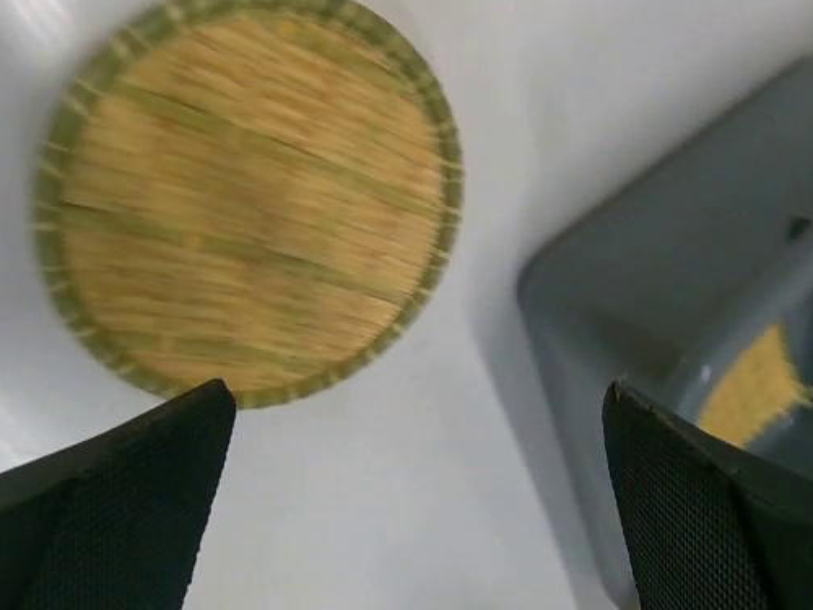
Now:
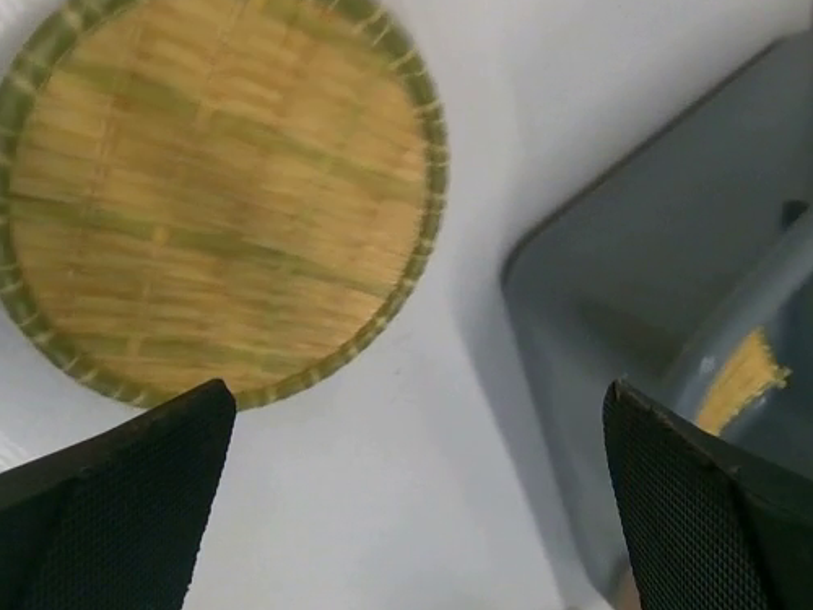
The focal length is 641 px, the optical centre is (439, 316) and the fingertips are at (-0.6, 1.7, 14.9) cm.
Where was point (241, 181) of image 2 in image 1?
[268, 194]
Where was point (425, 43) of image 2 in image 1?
[441, 65]
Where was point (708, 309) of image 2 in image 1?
[712, 322]
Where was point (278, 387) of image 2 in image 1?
[299, 387]
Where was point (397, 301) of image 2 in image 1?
[413, 309]
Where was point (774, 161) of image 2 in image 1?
[786, 177]
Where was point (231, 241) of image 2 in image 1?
[258, 249]
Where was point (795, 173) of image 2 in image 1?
[805, 188]
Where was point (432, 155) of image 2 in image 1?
[447, 172]
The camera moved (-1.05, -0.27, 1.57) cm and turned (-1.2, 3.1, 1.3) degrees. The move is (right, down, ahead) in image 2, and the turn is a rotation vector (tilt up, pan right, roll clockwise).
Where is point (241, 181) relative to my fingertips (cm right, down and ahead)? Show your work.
Same point in image 1: (268, 194)
Lens distortion: small
Corrected for the turn = (268, 194) rotated by (1.2, -3.1, -1.3) degrees = (227, 182)
Disparity in x = 227 - 241 = -14 px
Pixels from centre = 227 - 439 = -212 px
Depth = (focal length · move right - pixels from centre · move ahead) / disparity = (641 · (-1.05) - (-212) · 1.57) / (-14) = (-673.05 - (-332.84)) / (-14) = -340.21 / (-14) = 24.3 cm
Right of the camera = (x - centre x) · depth / focal length = (241 - 439) · 24.3 / 641 = -7.5 cm
Down from the camera = (y - centre y) · depth / focal length = (181 - 316) · 24.3 / 641 = -5.1 cm
Offset = (right, down, depth) - fingertips = (-7.5, -5.1, 24.3) - (-0.6, 1.7, 14.9) = (-6.9, -6.8, 9.4) cm
Between the fingers? no
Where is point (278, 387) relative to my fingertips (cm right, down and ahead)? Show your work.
Same point in image 1: (299, 387)
Lens distortion: small
Corrected for the turn = (299, 387) rotated by (1.2, -3.1, -1.3) degrees = (264, 378)
Disparity in x = 264 - 278 = -14 px
Pixels from centre = 264 - 439 = -175 px
Depth = (focal length · move right - pixels from centre · move ahead) / disparity = (641 · (-1.05) - (-175) · 1.57) / (-14) = (-673.05 - (-274.75)) / (-14) = -398.3 / (-14) = 28.4 cm
Right of the camera = (x - centre x) · depth / focal length = (278 - 439) · 28.4 / 641 = -7.1 cm
Down from the camera = (y - centre y) · depth / focal length = (387 - 316) · 28.4 / 641 = 3.1 cm
Offset = (right, down, depth) - fingertips = (-7.1, 3.1, 28.4) - (-0.6, 1.7, 14.9) = (-6.5, 1.4, 13.5) cm
Between the fingers? no
